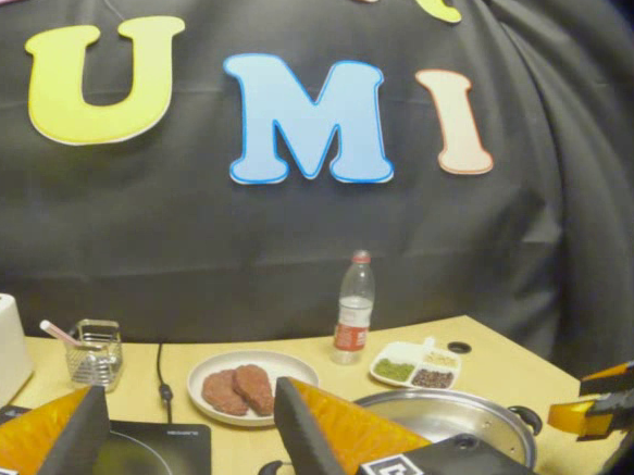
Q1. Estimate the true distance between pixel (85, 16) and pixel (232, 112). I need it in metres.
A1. 0.437 metres

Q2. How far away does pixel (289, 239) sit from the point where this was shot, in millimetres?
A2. 727 millimetres

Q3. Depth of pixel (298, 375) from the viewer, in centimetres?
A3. 56.9 centimetres

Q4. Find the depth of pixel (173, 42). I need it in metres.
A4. 0.579 metres

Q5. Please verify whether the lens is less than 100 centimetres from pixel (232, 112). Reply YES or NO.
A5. YES

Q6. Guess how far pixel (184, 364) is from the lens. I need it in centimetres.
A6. 58.0 centimetres

